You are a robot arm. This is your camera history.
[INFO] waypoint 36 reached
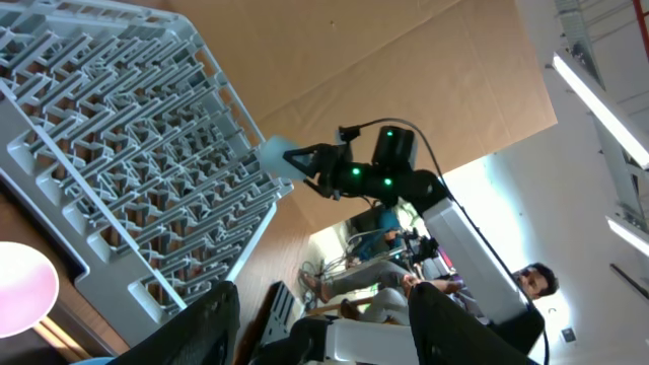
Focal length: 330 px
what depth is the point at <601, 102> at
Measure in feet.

Its depth is about 8.9 feet.

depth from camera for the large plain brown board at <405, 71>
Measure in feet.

2.9 feet, roughly.

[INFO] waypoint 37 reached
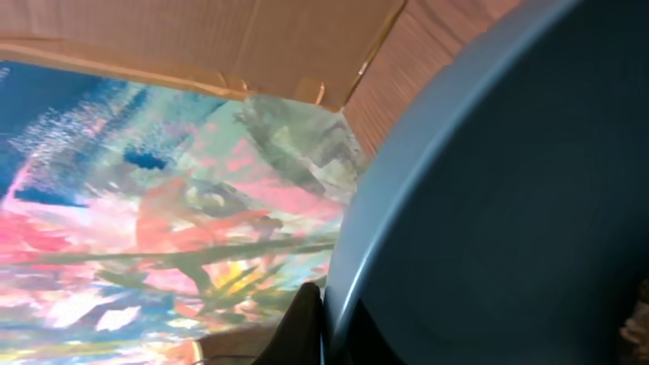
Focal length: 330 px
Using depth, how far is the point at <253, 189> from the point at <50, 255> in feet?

roughly 1.3 feet

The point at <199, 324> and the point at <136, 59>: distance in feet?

It comes to 3.2 feet.

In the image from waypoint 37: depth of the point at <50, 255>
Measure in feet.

Maybe 2.0 feet.

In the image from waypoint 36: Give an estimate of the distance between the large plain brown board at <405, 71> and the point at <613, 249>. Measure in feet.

About 13.6 feet.

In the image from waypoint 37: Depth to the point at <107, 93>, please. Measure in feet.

About 1.3 feet from the camera.

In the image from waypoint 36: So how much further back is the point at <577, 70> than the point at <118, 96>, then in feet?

My estimate is 7.6 feet.

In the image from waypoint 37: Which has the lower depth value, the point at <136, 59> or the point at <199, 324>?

The point at <136, 59> is closer to the camera.

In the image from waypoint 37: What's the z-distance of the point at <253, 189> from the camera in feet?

Somewhere near 2.1 feet.

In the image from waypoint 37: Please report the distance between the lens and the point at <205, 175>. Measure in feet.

I'd say 1.9 feet.

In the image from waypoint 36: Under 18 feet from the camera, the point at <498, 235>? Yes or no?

Yes

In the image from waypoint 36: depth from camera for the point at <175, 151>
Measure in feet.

Approximately 2.0 feet.

